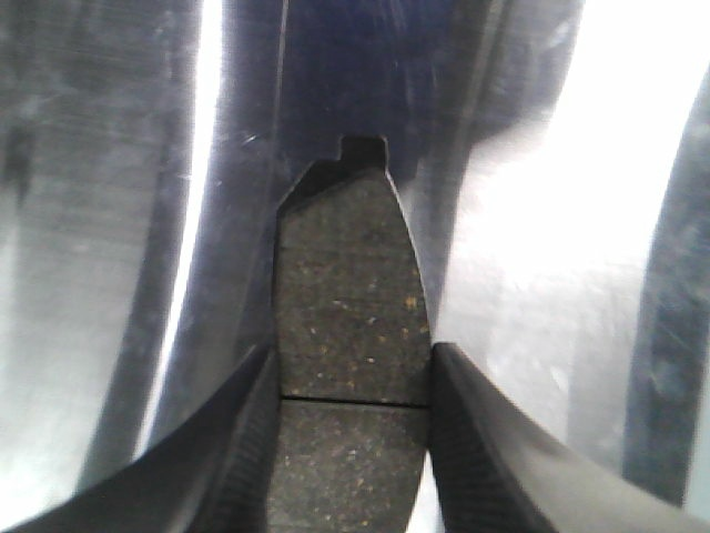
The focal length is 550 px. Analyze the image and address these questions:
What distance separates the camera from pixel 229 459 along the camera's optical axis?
0.074 meters

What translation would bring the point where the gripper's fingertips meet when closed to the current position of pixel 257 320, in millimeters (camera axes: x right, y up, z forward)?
(-37, 2, 90)

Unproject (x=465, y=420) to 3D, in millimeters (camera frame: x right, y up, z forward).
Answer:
(18, -28, 90)

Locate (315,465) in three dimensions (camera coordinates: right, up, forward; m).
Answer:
(-0.008, -0.045, 0.114)

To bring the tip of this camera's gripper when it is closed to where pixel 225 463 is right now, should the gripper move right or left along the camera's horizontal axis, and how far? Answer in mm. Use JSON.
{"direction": "left", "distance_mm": 17}

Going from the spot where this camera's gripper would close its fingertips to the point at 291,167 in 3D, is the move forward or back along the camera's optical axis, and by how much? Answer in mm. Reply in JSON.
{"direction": "forward", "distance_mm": 90}

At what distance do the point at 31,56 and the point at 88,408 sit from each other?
137mm

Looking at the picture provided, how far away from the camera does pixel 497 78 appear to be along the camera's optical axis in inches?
8.28

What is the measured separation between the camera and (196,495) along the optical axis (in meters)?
0.065

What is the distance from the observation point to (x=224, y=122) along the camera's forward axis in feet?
0.694

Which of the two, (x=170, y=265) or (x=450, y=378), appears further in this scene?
(x=170, y=265)

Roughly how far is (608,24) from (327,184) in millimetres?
157

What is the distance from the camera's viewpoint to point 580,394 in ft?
0.688

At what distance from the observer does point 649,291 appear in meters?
0.209

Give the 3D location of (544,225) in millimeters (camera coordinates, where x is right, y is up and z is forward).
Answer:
(72, 8, 210)

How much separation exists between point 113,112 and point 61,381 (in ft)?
0.343

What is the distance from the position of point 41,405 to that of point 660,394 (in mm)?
235

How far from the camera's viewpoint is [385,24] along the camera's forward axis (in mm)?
211

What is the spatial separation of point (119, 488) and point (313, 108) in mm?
166

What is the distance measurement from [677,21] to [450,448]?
0.195 meters

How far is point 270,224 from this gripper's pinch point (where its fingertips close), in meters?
0.104

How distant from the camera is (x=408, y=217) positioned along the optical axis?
210mm

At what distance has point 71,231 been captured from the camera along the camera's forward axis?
211mm

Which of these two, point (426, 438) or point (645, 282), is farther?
point (645, 282)
